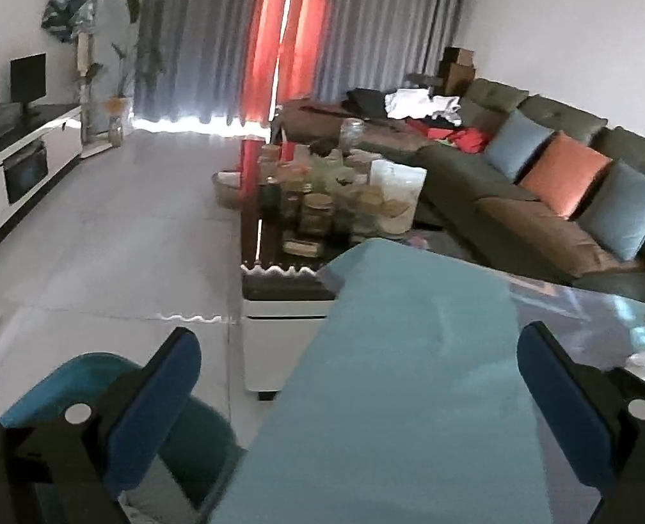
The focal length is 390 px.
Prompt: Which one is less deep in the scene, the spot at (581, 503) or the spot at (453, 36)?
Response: the spot at (581, 503)

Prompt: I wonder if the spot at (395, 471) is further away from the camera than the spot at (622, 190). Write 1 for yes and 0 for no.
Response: 0

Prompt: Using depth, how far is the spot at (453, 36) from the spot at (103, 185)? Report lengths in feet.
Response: 11.5 feet

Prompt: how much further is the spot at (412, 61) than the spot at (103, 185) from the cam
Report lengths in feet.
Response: 4.1 feet

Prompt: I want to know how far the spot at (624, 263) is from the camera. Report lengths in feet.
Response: 4.2 feet

